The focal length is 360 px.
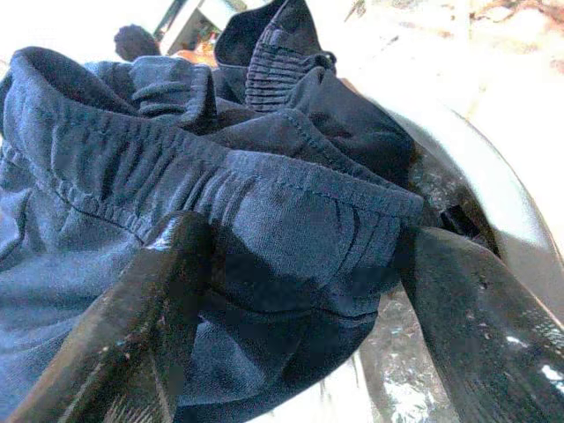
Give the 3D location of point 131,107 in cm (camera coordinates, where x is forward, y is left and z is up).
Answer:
(13.2, 5.8, 3.9)

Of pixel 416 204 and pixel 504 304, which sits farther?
pixel 416 204

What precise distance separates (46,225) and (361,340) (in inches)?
4.50

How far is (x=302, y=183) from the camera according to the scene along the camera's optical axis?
9.4 cm

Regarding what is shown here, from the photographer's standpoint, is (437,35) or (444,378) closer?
(444,378)

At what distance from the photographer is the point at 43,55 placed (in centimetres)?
11.7

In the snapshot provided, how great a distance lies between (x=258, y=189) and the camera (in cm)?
9.7

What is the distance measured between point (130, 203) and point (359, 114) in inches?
4.67

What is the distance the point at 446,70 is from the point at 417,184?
925 mm

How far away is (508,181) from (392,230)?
5.2 cm

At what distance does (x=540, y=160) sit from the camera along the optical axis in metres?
0.717

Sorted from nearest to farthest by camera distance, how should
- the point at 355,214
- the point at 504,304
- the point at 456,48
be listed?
the point at 504,304
the point at 355,214
the point at 456,48

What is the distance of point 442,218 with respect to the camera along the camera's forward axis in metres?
0.166

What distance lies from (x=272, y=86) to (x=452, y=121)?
10.2 centimetres

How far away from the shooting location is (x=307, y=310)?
10.4 centimetres

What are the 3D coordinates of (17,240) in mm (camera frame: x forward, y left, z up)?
(127, 98, -10)

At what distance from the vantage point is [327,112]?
0.595 feet

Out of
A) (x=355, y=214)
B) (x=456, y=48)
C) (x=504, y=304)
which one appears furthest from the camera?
(x=456, y=48)

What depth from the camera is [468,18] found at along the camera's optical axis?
0.796m

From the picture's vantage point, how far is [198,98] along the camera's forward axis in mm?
144

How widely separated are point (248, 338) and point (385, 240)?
4.8cm

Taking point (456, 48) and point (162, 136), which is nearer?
point (162, 136)

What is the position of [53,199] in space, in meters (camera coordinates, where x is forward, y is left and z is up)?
(0.119, 0.079, 0.004)
